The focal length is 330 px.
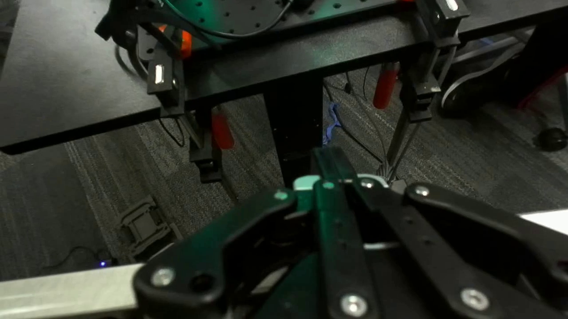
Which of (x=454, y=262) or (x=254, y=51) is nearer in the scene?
(x=454, y=262)

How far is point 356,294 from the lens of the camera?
68 millimetres

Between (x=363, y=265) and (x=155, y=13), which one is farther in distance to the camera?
(x=155, y=13)

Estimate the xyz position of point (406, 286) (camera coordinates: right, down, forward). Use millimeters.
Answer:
(29, 31, 79)

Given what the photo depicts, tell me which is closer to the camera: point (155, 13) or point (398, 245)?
point (398, 245)

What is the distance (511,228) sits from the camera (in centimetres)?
9.6

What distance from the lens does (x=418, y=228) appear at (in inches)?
3.55

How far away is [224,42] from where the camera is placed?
340mm

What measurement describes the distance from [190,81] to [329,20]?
15.9cm

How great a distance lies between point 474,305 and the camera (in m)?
0.066

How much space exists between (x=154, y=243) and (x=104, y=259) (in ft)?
0.678

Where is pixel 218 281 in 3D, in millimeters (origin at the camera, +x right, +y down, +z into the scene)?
(-16, 30, 80)

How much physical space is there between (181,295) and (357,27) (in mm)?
339

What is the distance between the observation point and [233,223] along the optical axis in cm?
10.1

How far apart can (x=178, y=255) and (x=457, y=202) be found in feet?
0.289

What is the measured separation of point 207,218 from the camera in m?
1.296

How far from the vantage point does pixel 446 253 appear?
80 millimetres
